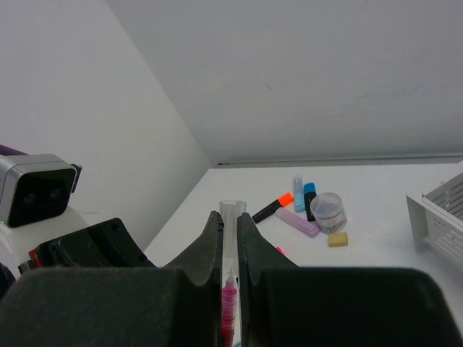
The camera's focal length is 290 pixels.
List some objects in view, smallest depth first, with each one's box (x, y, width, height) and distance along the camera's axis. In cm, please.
- white plastic basket: [407, 163, 56, 110]; 33.6 cm
- yellow sponge block: [328, 232, 20, 15]; 50.8 cm
- clear plastic cup: [310, 193, 37, 41]; 52.9 cm
- purple marker: [275, 207, 45, 31]; 57.9 cm
- black orange marker: [252, 192, 42, 31]; 65.7 cm
- light blue marker: [293, 175, 12, 38]; 68.1 cm

